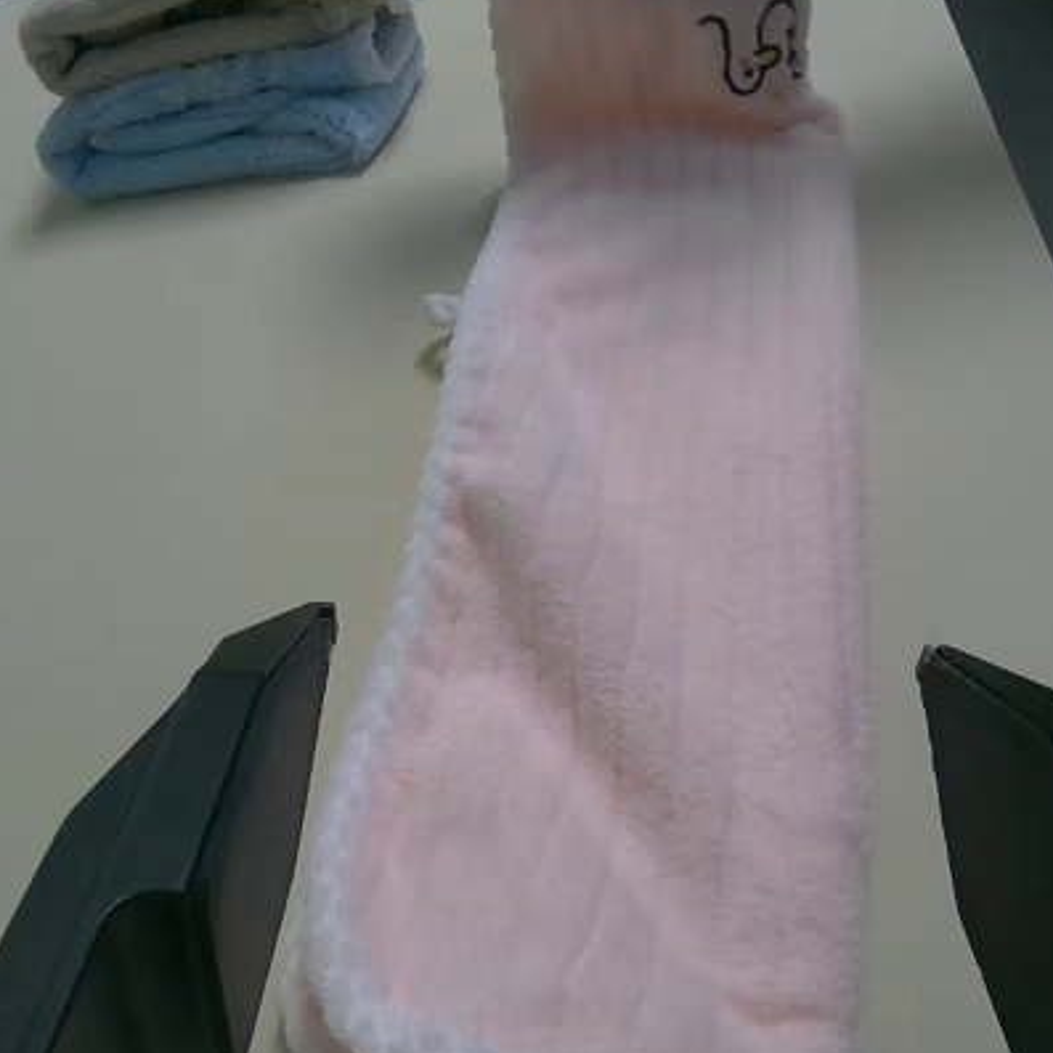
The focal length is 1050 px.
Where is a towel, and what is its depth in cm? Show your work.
Position in the image: (285, 112)
Edge pixels: (51, 173), (417, 81)
Apparent span = sqrt((417 - 51)^2 + (173 - 81)^2) = 377 px
Actual span ≈ 16.7 cm
Distance from the camera = focal length * actual span / apparent span = 1050 * 16.7 / 377 = 46.5 cm
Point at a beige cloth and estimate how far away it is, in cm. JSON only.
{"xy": [102, 25], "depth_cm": 40.6}
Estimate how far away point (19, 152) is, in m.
0.53
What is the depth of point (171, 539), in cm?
30.5
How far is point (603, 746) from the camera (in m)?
0.22
